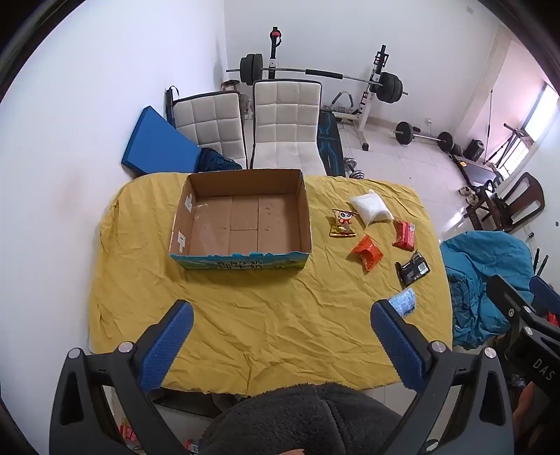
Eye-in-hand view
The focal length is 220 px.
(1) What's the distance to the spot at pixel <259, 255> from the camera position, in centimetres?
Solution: 45.7cm
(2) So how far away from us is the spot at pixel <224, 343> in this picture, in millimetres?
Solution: 438mm
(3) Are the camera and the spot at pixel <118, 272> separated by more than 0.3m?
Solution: yes
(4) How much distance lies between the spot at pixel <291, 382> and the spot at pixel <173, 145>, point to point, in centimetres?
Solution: 104.0cm
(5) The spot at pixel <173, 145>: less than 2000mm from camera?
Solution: yes
